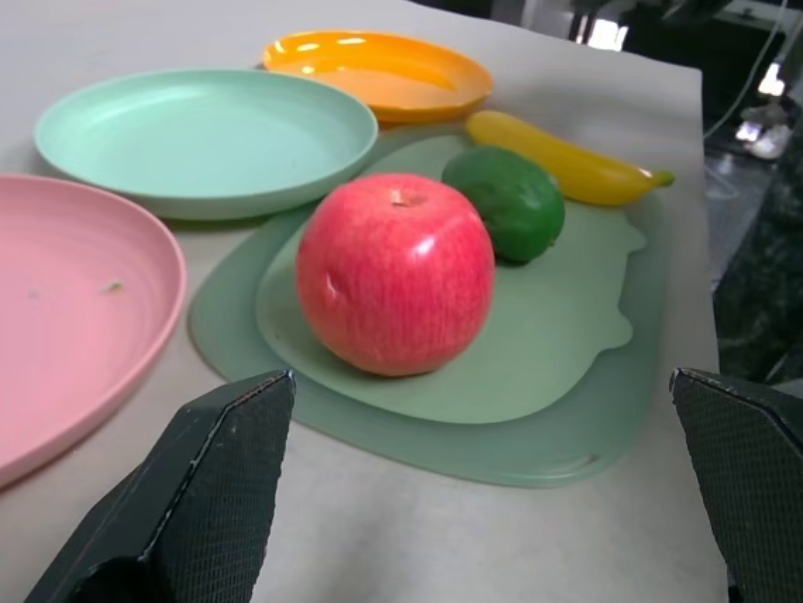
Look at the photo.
### Assuming they are the same real size, which would fill more of this camera's frame, the yellow banana or the apple?
the apple

### If the yellow banana drifted to the right in the image and the apple didn't move, would the two get closer horizontally?
no

### If my eyes are on the apple and I'm where the camera is, should I glance left or right to spot the yellow banana?
right

### Does the yellow banana fail to be nearer the lens than the apple?
yes

